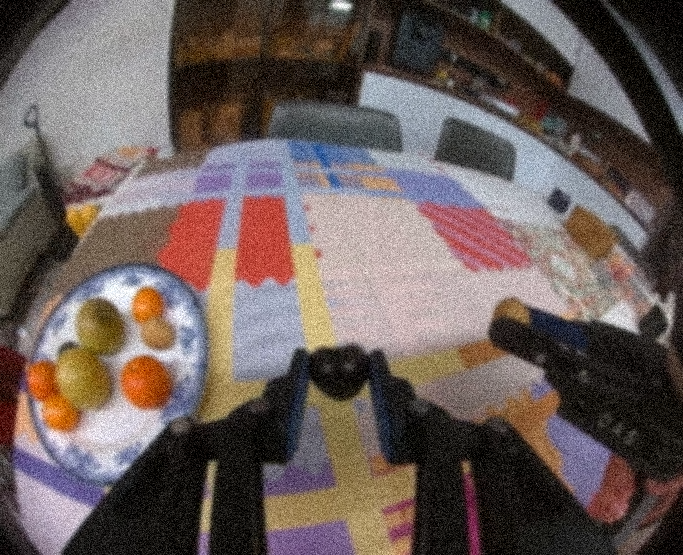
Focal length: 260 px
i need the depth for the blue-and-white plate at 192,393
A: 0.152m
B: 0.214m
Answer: A: 0.152m
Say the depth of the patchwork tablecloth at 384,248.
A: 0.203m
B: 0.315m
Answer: B: 0.315m
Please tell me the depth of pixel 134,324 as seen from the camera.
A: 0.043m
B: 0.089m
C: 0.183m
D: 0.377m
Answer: C: 0.183m
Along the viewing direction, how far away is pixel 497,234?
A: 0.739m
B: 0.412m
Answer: B: 0.412m
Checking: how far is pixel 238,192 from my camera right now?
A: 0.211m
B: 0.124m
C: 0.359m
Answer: C: 0.359m
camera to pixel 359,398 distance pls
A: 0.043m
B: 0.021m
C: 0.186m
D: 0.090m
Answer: C: 0.186m
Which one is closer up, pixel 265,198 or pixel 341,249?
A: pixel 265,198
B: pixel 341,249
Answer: B: pixel 341,249
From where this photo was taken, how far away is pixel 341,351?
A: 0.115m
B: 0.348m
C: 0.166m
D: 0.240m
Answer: A: 0.115m
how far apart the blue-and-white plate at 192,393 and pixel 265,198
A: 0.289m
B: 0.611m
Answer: A: 0.289m
